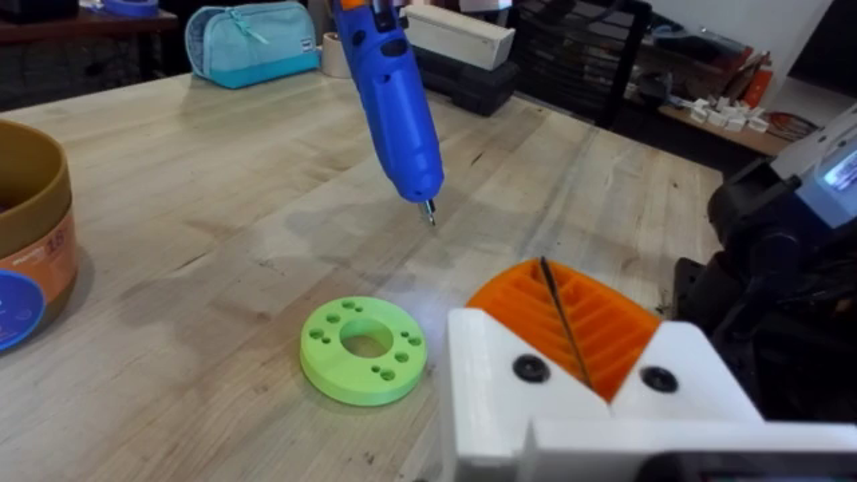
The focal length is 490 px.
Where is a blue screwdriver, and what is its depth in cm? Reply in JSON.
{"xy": [390, 99], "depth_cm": 30.9}
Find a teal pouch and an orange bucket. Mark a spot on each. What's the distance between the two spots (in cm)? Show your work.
Teal pouch: at (252, 39), depth ≈ 67.4 cm
Orange bucket: at (28, 241), depth ≈ 26.8 cm
Difference across the image ≈ 28.4 cm
Depth difference = 67.4 - 26.8 = 40.6 cm
Total distance = √(difference across the image² + depth difference²) = √(28.4² + 40.6²) = 49.5 cm
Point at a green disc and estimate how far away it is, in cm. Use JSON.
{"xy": [362, 347], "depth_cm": 35.0}
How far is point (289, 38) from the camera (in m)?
0.725
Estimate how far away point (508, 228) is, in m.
0.522
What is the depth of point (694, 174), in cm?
76.4
